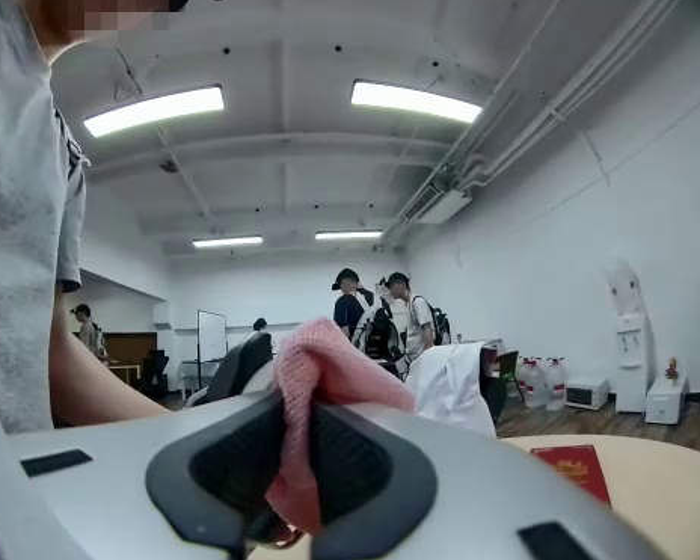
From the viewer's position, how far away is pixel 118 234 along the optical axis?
2.45 m

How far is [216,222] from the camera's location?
11.845 feet

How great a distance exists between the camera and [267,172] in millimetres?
2998

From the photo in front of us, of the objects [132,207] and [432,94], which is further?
[132,207]

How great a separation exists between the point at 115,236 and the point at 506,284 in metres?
5.95

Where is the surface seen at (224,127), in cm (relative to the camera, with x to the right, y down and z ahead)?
(-143.7, -186.8, 215.4)

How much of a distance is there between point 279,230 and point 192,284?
231.9 cm

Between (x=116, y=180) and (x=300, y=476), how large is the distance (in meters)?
3.79

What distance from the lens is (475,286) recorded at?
141.60 inches

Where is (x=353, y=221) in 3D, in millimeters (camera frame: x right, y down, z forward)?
(90, -1139, 4373)

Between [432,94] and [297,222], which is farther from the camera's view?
[297,222]

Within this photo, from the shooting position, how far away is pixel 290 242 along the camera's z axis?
473.0 centimetres

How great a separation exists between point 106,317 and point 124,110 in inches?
169.38

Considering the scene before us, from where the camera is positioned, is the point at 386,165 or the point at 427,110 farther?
the point at 386,165

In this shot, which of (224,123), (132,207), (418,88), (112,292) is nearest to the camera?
(418,88)

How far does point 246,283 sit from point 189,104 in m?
3.78

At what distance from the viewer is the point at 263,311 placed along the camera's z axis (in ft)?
14.74

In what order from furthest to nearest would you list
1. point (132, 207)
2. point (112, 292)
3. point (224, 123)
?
point (112, 292)
point (132, 207)
point (224, 123)

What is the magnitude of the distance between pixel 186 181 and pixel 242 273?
2.32 meters

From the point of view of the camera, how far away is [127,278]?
8.838ft

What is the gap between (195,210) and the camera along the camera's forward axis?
3318 mm

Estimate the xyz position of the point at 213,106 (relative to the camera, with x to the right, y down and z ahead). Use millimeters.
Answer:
(-974, -1345, 1273)

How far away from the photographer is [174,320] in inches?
154.39
